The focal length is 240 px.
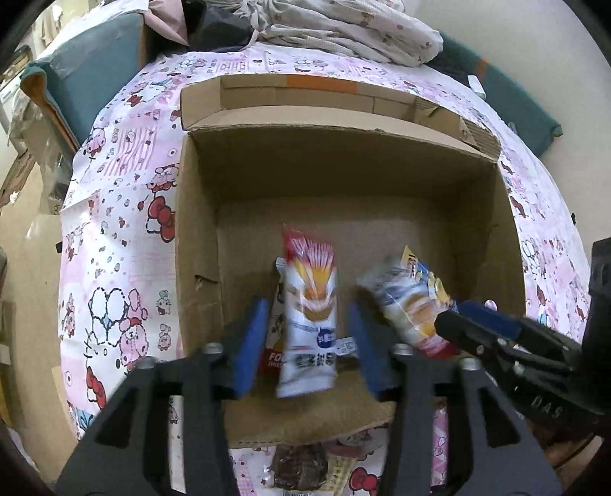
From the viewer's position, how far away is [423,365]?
6.4cm

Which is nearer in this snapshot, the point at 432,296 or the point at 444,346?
the point at 444,346

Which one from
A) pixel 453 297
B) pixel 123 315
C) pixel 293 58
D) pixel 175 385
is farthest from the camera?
pixel 293 58

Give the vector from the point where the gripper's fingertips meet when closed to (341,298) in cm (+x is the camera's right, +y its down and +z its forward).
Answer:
(3.3, 1.5, 8.3)

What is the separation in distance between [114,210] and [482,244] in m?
0.438

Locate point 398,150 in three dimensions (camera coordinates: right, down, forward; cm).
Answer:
(7.1, -7.3, 16.1)

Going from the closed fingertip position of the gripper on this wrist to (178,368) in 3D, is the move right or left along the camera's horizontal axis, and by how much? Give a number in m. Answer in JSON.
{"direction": "left", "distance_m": 0.046}

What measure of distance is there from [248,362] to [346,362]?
0.144 m

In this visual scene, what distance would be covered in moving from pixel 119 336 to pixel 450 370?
26.3 cm

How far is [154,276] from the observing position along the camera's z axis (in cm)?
20.3

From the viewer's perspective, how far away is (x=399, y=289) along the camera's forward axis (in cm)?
18.4

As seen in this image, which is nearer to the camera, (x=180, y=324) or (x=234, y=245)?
(x=180, y=324)

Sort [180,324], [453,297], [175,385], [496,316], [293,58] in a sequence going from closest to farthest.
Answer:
1. [175,385]
2. [180,324]
3. [496,316]
4. [453,297]
5. [293,58]

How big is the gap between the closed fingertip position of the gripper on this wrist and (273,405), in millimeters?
84

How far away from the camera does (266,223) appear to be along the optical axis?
21.7cm

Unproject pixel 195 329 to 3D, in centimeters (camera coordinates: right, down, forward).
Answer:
(-6.0, 4.5, 11.0)

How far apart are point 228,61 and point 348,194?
0.558 m

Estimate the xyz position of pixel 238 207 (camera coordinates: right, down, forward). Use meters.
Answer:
(-0.065, -0.035, 0.214)

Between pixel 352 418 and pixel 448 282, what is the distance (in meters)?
0.202

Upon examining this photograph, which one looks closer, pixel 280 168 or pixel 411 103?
pixel 280 168

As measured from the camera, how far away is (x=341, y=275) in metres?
0.220

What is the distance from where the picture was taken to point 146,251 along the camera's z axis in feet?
0.694

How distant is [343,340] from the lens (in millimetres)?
195

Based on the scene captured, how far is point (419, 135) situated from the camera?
15.8 cm

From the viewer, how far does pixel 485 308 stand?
0.464 feet

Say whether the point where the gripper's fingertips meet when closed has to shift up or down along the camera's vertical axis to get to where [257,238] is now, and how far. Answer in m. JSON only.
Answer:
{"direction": "up", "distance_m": 0.041}

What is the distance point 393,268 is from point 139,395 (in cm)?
20.8
